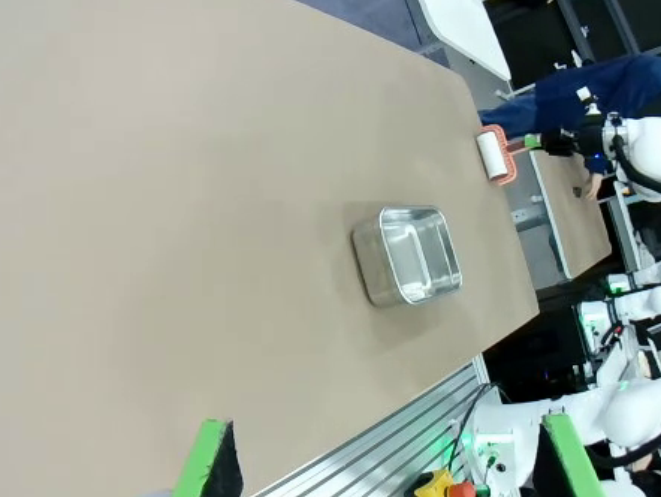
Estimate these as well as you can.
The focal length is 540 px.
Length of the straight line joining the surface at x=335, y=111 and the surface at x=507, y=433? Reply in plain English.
The surface at x=507, y=433 lies at a distance from the surface at x=335, y=111 of about 71.9cm.

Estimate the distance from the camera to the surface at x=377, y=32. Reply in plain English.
From the viewpoint of this photo, the surface at x=377, y=32 is 291.6cm away.

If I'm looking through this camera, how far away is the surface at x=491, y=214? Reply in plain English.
The camera is separated from the surface at x=491, y=214 by 110.8cm.

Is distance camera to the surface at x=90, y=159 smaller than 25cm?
No.

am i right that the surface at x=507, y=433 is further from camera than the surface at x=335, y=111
Yes.

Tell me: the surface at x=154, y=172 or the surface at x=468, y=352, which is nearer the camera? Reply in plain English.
Of the surface at x=154, y=172 and the surface at x=468, y=352, the lower depth value goes to the surface at x=154, y=172.

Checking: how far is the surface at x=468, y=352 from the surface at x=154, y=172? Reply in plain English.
Taking depth into account, the surface at x=468, y=352 and the surface at x=154, y=172 are 58.4cm apart.

